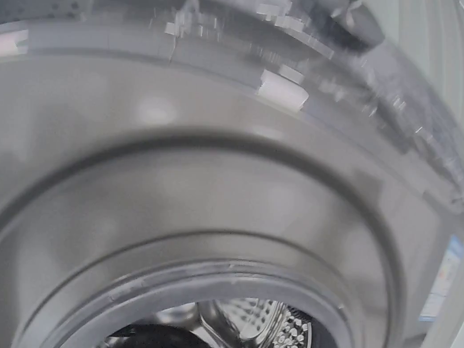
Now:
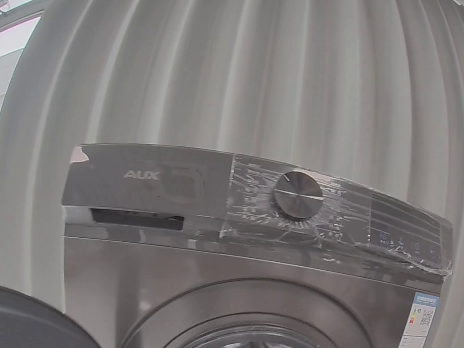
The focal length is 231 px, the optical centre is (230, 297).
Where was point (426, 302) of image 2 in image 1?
[455, 250]
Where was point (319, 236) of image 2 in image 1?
[374, 94]
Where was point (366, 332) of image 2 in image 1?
[399, 286]
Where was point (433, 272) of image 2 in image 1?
out of view
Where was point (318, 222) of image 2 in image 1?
[370, 72]
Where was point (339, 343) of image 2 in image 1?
[364, 302]
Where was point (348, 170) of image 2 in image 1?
hidden
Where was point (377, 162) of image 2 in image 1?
hidden
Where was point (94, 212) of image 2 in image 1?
out of view
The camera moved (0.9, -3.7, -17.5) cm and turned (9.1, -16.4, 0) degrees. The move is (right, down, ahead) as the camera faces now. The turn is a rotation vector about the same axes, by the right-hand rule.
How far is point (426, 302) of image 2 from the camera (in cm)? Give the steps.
Match in image 1: (455, 250)
Lens distortion: too large to triangulate
Depth by eye ≈ 30.7 cm
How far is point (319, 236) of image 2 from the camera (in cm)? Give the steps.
Match in image 1: (374, 94)
Lens distortion: too large to triangulate
Depth by eye ≈ 26.2 cm
